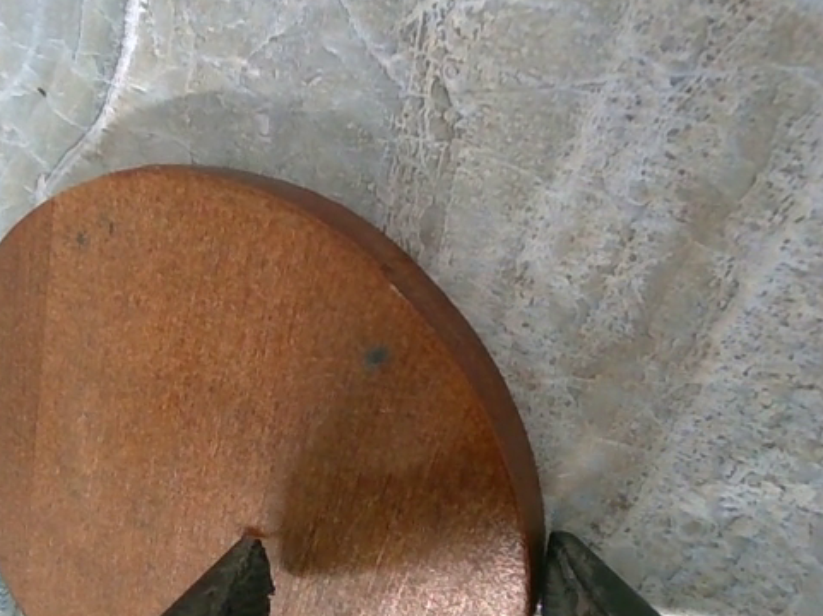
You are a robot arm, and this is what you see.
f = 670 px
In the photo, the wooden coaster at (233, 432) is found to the left of the gripper.
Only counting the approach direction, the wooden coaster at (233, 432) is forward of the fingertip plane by 10 mm.
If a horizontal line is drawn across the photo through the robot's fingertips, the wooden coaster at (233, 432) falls above it.
